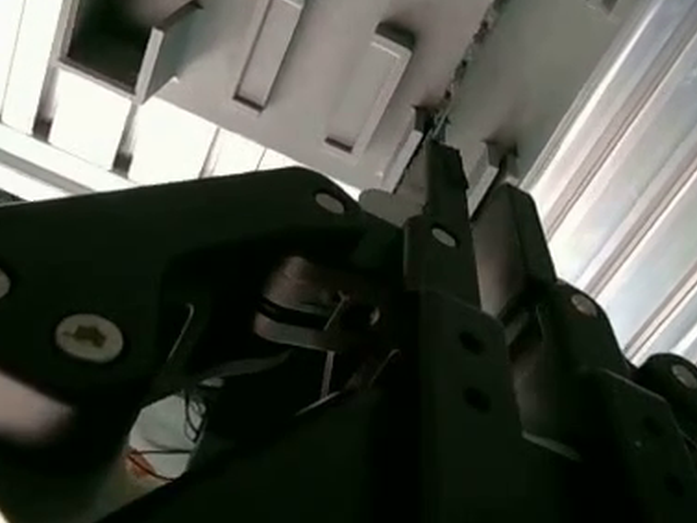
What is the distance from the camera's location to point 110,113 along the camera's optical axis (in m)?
0.352

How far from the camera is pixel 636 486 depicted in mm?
82

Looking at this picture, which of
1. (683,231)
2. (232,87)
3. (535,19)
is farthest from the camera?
(683,231)

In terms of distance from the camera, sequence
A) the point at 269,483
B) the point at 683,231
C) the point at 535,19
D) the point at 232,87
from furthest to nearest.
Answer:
the point at 683,231, the point at 232,87, the point at 535,19, the point at 269,483

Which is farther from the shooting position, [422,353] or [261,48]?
[261,48]

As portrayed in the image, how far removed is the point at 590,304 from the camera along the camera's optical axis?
0.419 feet

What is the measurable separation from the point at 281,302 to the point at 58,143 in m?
0.291

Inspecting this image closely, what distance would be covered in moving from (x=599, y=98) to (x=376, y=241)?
0.232m

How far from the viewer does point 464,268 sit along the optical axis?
12.0cm

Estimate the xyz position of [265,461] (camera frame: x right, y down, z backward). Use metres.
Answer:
(-0.008, 0.020, -0.075)

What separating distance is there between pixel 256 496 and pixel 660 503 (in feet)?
0.149

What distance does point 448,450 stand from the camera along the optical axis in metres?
0.076

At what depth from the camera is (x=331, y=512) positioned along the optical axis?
0.239 feet

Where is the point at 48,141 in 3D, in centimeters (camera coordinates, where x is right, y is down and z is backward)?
(-14.3, -5.8, -36.5)

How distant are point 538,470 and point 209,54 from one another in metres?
0.273

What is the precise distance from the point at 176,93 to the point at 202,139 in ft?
0.086

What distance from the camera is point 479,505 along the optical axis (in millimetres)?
71

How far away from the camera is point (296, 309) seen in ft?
0.371

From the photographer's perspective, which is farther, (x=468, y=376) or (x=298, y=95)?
(x=298, y=95)

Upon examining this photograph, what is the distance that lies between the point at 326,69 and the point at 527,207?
0.183 metres

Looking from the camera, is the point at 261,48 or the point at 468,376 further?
the point at 261,48

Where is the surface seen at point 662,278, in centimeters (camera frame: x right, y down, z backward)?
(15.9, 0.8, -35.7)

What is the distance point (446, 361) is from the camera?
90mm
